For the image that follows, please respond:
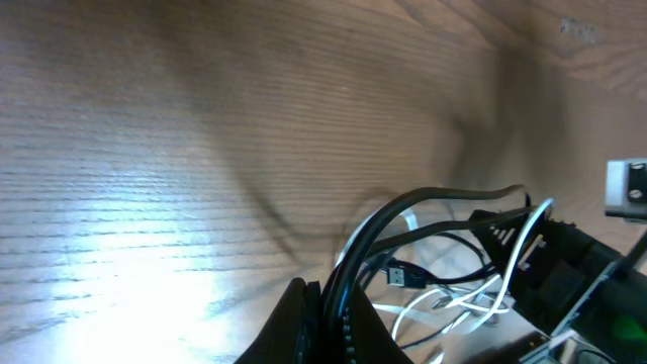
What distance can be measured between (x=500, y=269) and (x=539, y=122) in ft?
0.693

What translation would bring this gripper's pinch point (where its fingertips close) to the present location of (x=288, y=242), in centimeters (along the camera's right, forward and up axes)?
(-2.5, 13.3, -0.8)

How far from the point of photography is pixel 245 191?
20.1cm

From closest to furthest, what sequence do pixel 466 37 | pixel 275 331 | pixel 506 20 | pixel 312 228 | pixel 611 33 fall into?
pixel 275 331
pixel 312 228
pixel 466 37
pixel 506 20
pixel 611 33

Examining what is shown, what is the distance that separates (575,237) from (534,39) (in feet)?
0.688

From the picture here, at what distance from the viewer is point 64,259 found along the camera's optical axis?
0.524 ft

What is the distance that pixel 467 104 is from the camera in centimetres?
29.2

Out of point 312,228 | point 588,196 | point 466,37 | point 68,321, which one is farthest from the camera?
point 588,196

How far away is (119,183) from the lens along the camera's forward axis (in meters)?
0.164

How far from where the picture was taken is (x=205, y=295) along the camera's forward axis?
0.676 ft

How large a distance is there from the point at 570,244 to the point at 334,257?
163mm

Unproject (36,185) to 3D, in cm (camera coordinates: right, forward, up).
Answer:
(-13.1, 14.7, -0.1)

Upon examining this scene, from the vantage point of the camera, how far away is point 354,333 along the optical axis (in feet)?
0.209

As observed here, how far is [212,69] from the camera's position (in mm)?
173

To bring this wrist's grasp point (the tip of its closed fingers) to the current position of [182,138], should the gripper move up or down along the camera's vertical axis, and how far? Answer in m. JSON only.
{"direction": "up", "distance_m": 0.057}

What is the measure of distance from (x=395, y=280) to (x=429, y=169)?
3.91 inches

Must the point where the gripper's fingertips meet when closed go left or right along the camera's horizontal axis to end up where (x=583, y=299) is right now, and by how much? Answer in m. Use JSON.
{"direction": "right", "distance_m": 0.160}

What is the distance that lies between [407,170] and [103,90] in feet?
0.698

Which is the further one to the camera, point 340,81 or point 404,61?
point 404,61

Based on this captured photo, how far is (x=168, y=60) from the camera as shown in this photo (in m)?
0.161

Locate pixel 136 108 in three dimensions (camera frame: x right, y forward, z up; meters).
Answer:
(-0.093, 0.159, 0.036)

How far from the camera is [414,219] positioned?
0.959 feet

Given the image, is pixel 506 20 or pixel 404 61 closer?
pixel 404 61

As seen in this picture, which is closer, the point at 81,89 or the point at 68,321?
the point at 81,89

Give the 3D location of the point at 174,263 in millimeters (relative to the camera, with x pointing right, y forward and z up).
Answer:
(-88, 190, -47)

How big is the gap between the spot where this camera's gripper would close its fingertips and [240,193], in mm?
120

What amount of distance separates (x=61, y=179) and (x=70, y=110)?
32mm
